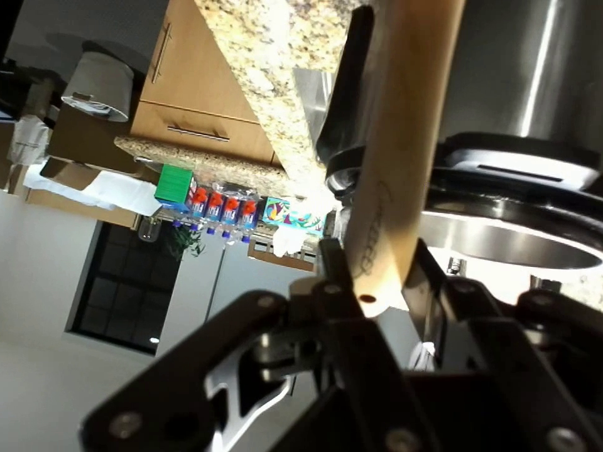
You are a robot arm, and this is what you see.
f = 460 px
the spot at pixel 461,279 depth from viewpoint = 14 centimetres.
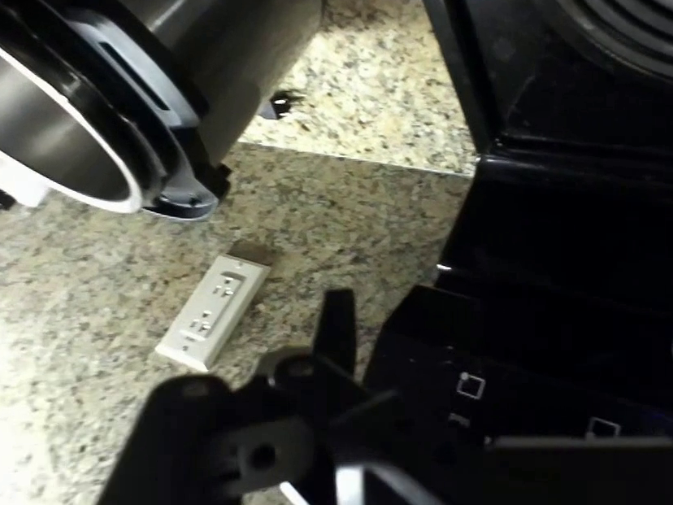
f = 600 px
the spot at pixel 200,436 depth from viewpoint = 10 centimetres.
